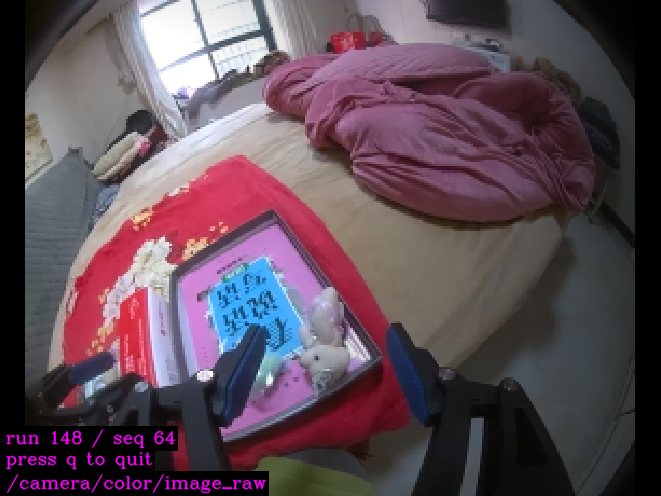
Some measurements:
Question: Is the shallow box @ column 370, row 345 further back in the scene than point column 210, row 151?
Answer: no

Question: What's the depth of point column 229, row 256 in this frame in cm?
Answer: Roughly 37.8 cm from the viewpoint.

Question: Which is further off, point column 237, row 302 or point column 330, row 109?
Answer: The farther one is point column 330, row 109.

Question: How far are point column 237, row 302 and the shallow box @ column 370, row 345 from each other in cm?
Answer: About 19.9 cm, straight-line.

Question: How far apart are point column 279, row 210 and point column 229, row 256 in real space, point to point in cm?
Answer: approx 12.5 cm

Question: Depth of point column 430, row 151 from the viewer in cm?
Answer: 31.9 cm.

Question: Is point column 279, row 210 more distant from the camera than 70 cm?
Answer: no

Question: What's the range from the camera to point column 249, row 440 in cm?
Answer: It's about 19.5 cm away.

